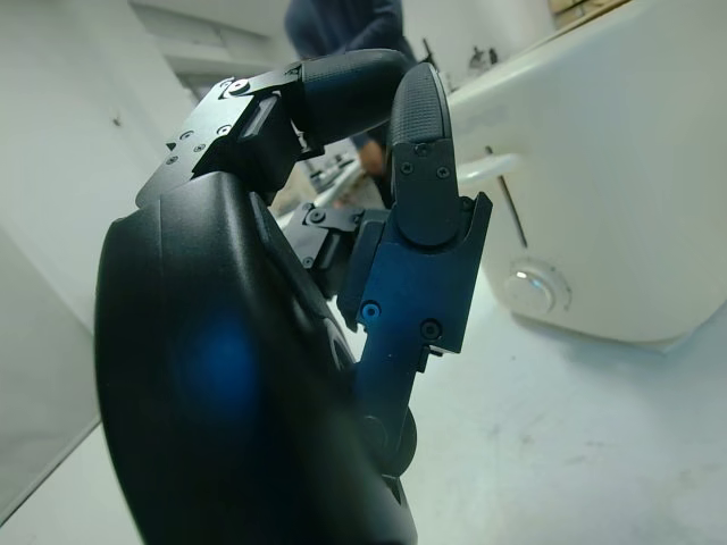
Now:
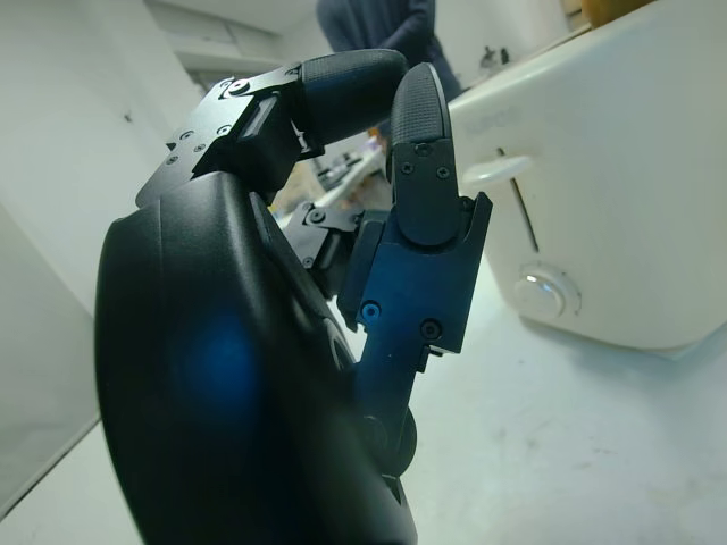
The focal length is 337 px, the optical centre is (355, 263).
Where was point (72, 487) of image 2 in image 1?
[67, 497]
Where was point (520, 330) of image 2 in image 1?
[513, 327]
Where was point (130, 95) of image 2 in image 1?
[119, 100]
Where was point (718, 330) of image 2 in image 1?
[707, 322]
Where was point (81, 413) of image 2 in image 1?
[76, 422]
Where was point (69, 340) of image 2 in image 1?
[62, 348]
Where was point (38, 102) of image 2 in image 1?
[26, 109]
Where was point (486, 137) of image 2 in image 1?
[474, 136]
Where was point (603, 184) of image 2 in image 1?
[590, 180]
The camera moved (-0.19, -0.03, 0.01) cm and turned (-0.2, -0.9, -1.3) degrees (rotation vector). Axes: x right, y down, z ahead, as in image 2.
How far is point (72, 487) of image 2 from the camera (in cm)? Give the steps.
Same point in image 1: (67, 497)
Lens distortion: too large to triangulate
Estimated depth ≈ 44.4 cm
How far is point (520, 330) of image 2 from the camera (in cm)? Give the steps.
Same point in image 1: (513, 327)
Lens distortion: small
With the camera's turn undone = (513, 327) rotated by (0.2, 0.9, 1.3) degrees = (518, 330)
Parallax in x = 518 − 520 = -2 px, too small to triangulate
Estimated depth ≈ 26.1 cm
